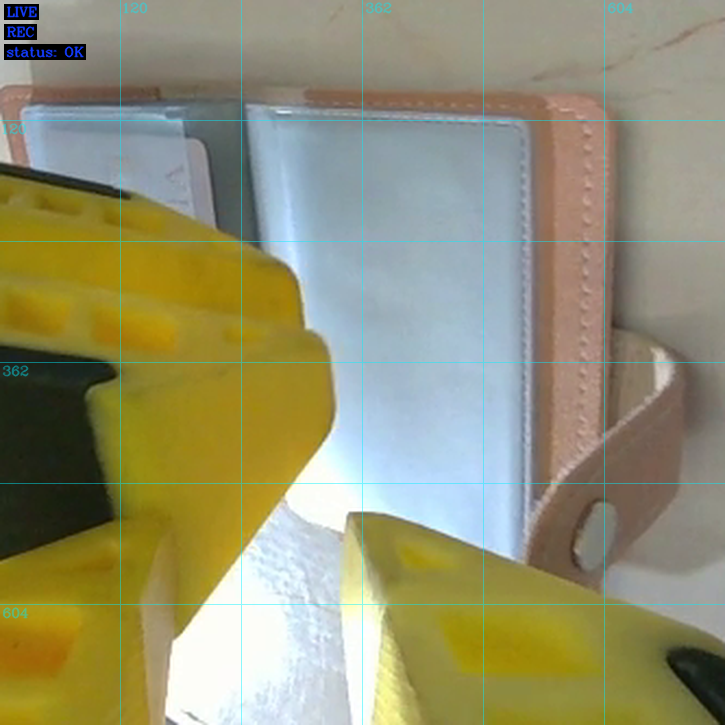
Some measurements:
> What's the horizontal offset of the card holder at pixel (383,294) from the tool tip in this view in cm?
2.3 cm to the right
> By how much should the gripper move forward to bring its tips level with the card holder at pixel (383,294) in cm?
7.1 cm
